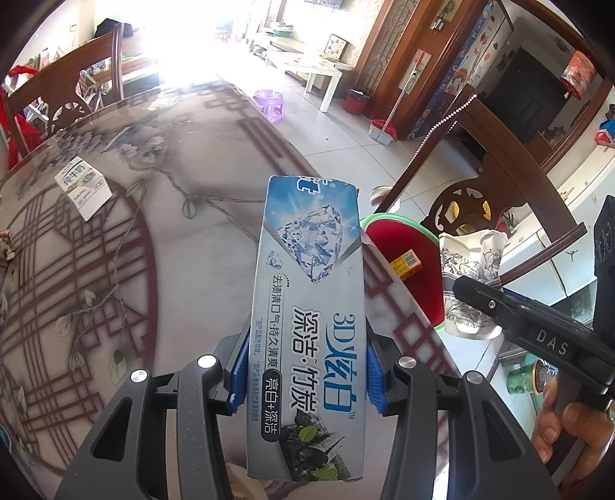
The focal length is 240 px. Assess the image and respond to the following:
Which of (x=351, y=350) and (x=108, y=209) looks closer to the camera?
(x=351, y=350)

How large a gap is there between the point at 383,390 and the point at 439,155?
9.166 feet

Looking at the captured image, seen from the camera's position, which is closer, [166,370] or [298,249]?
[298,249]

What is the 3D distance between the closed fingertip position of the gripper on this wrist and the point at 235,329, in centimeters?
10.0

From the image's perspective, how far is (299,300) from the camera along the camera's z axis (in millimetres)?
94

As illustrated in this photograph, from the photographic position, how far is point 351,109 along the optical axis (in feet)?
6.40

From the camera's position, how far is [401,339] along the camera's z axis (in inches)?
9.21

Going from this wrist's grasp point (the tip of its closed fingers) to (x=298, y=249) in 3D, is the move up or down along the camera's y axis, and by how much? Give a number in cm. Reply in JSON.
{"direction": "up", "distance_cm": 3.9}

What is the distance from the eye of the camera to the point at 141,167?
0.835 ft

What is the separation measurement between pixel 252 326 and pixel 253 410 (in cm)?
3.4

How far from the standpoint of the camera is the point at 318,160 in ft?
4.89

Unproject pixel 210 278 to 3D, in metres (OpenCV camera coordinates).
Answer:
(-0.094, 0.018, 0.216)

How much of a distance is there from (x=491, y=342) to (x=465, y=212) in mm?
1317

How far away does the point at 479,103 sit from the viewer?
1.072 ft

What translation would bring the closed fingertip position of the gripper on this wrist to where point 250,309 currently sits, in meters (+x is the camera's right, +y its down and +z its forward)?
(-0.054, 0.012, 0.083)

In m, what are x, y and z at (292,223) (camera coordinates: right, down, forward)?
(-0.007, -0.017, 0.108)

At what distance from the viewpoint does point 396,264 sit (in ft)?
1.51

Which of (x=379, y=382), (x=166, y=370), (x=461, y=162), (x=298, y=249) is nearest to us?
(x=379, y=382)

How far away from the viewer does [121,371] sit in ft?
0.49

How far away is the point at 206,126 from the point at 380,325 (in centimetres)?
38.7

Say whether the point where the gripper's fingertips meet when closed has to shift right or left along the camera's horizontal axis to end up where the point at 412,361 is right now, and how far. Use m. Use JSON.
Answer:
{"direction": "right", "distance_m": 0.039}

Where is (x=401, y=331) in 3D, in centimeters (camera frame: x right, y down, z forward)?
(10.4, 8.0, 23.8)

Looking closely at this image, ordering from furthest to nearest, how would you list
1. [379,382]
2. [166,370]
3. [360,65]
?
[360,65], [166,370], [379,382]

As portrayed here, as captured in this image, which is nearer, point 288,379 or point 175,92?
point 288,379

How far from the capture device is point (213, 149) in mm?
298

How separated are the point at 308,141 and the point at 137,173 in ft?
5.03

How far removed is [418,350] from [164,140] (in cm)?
45.7
